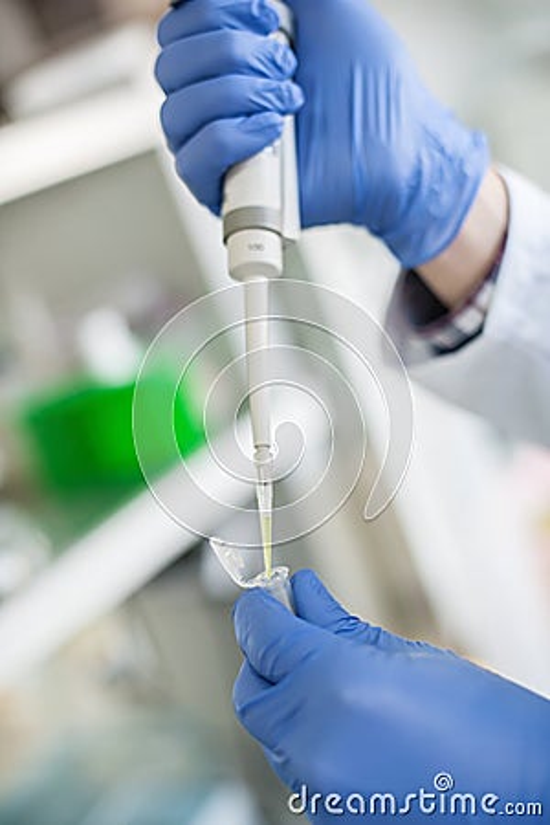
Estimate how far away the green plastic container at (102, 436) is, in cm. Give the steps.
Opposite edges: (30, 444), (197, 415)
Actual span ≈ 19.4 cm
Apparent span = sqrt((197 - 30)^2 + (444 - 415)^2) = 169 px
Focal length ≈ 930 px
Depth = focal length * actual span / apparent span = 930 * 19.4 / 169 = 106.8 cm
